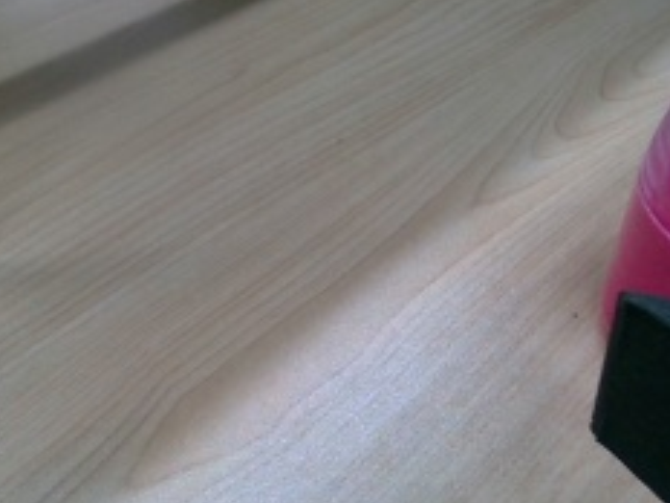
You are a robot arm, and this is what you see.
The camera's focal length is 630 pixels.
Q: I'd like the distance from the camera to point <428, 383>.
a. 15.1 cm
b. 27.2 cm
A: a. 15.1 cm
Q: Which is at less depth: point <411, 229> or point <275, 336>?
a. point <411, 229>
b. point <275, 336>
A: b. point <275, 336>
Q: What's the depth to point <137, 284>?
a. 11.4 cm
b. 17.8 cm
A: b. 17.8 cm
Q: I'd like the distance from the camera to point <495, 166>.
a. 41.7 cm
b. 21.4 cm
c. 81.1 cm
A: b. 21.4 cm
Q: Say which is more distant from the camera: point <105, 458> or point <466, 261>.
a. point <105, 458>
b. point <466, 261>
A: b. point <466, 261>
Q: Between point <411, 229> and point <105, 458>, how far is it?
a. 10.8 cm
b. 6.4 cm
c. 2.3 cm
d. 3.8 cm
A: a. 10.8 cm
Q: Measure the straight-line distance from point <495, 166> to point <466, 261>.
a. 2.3 cm
b. 1.1 cm
c. 9.6 cm
d. 4.7 cm
A: d. 4.7 cm
